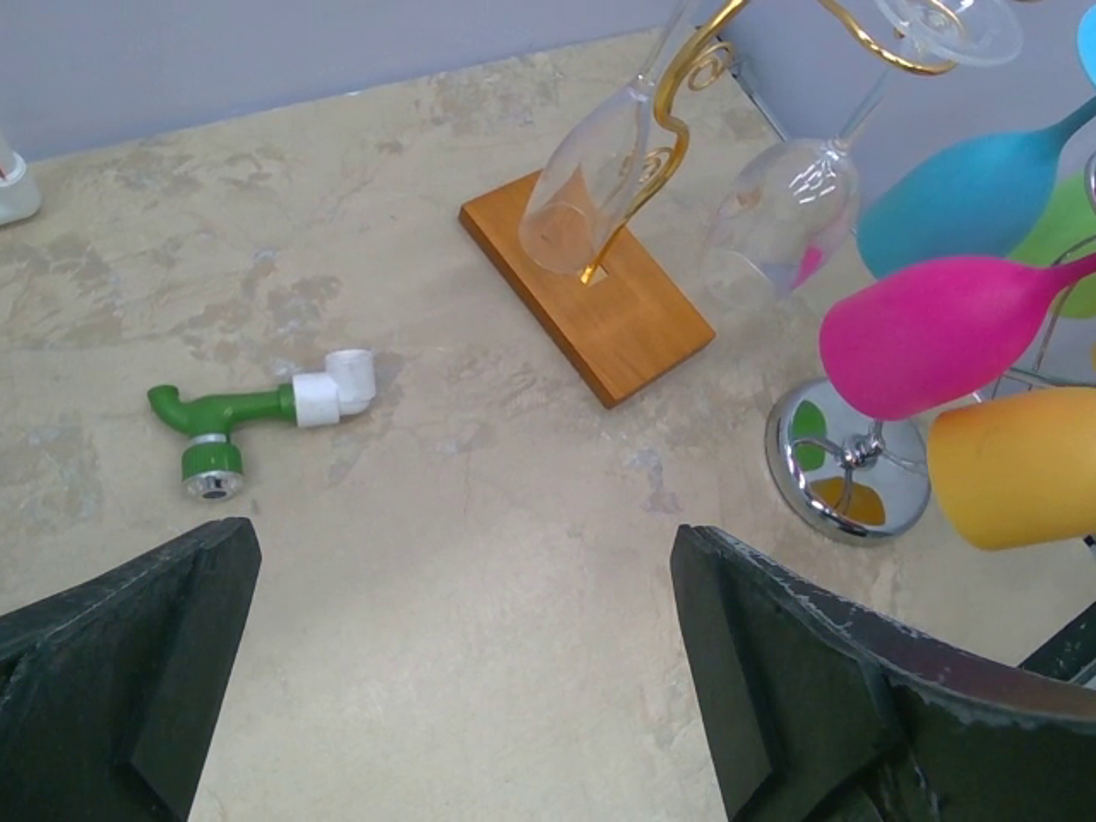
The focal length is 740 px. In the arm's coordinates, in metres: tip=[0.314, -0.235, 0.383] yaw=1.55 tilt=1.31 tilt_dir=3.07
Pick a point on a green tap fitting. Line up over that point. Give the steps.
Green tap fitting: pixel (326, 394)
Where the gripper would land: (366, 706)
Error right in the picture ≈ -0.045 m
Error up in the picture ≈ 0.196 m
Picture right, in the arm's axes = (cos(yaw), sin(yaw)) = (cos(1.55), sin(1.55)) = (0.021, 1.000)
Picture up, in the arm's axes = (-sin(yaw), cos(yaw)) = (-1.000, 0.021)
Move = error right · picture right + error up · picture up = -0.045 · (0.021, 1.000) + 0.196 · (-1.000, 0.021) = (-0.197, -0.041) m
New position = tip + move = (0.314, -0.235) + (-0.197, -0.041) = (0.117, -0.276) m
Length of the move = √((-0.197)² + (-0.041)²) = 0.201 m
Lined up before the move (within 0.02 m)? 0.201 ≥ 0.02, so no
